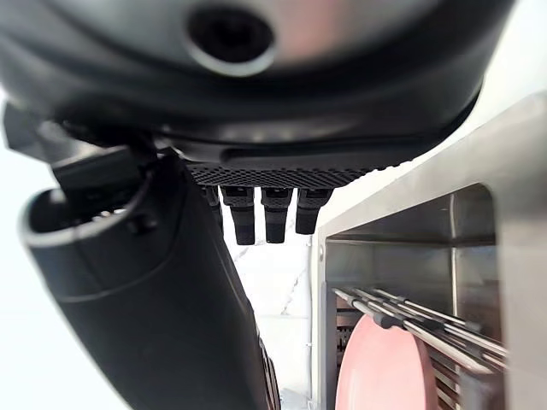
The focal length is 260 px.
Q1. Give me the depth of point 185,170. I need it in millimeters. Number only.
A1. 60

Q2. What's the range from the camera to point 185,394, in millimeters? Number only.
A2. 61

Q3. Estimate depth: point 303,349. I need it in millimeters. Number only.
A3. 502

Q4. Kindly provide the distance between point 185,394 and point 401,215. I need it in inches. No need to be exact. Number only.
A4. 7

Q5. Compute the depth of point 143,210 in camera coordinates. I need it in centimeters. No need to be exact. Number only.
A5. 5

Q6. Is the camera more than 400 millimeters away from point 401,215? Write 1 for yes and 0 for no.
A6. 0

